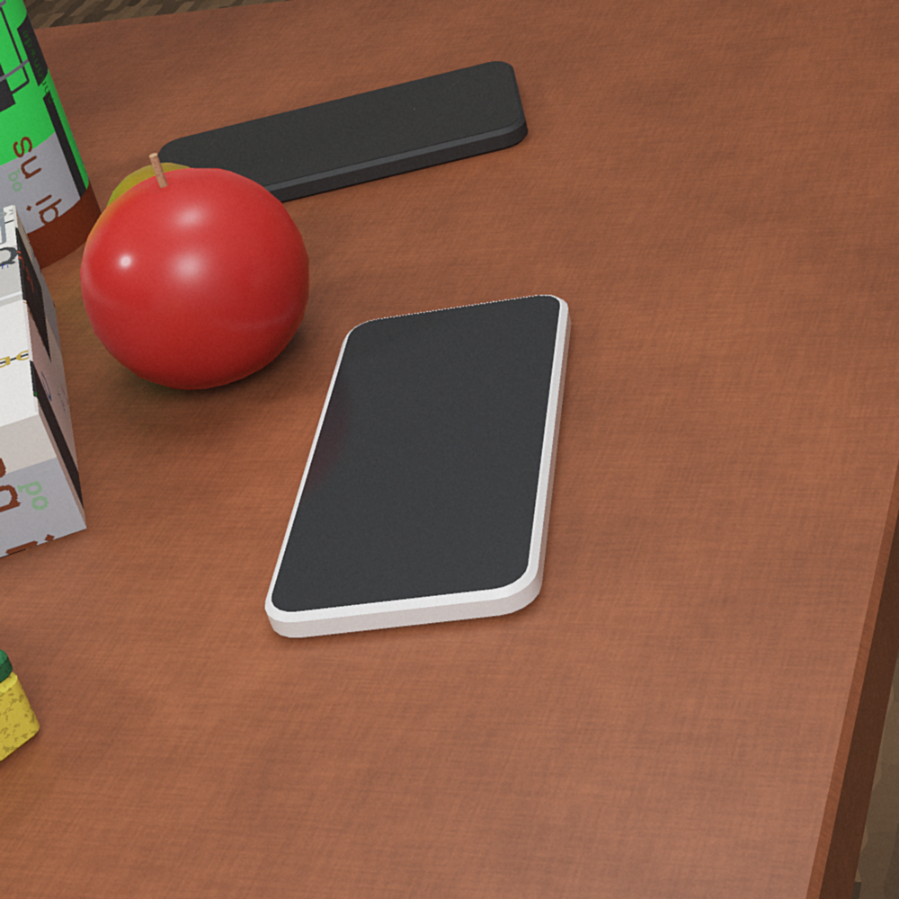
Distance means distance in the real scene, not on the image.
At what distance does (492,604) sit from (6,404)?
15.6cm

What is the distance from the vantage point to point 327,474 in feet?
1.705

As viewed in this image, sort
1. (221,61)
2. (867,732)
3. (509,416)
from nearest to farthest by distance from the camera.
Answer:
(867,732), (509,416), (221,61)

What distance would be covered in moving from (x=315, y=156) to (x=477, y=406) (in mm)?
204

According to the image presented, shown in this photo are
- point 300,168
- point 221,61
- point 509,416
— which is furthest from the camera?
point 221,61

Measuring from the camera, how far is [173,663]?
479 millimetres

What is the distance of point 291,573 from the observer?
48.5 cm

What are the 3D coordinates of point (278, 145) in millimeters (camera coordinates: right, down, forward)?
(-65, -115, 719)

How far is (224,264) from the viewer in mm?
552

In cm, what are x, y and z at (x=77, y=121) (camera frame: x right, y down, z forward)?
(-15.9, -14.0, 81.2)

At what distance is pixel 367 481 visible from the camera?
512 mm

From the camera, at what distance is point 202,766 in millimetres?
443

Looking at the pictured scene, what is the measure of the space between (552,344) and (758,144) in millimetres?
141

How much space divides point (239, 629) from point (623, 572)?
9.9cm

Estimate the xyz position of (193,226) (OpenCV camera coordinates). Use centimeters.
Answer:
(-7.4, -6.5, 55.2)

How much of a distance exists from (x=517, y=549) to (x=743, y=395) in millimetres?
89

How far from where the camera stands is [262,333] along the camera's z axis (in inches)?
22.23

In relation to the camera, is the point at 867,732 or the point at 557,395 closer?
the point at 867,732

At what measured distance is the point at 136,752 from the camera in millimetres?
453

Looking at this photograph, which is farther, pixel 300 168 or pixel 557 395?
pixel 300 168

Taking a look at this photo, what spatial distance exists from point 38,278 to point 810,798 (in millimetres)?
353

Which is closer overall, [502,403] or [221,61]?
[502,403]

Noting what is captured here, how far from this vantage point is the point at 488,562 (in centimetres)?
46.9
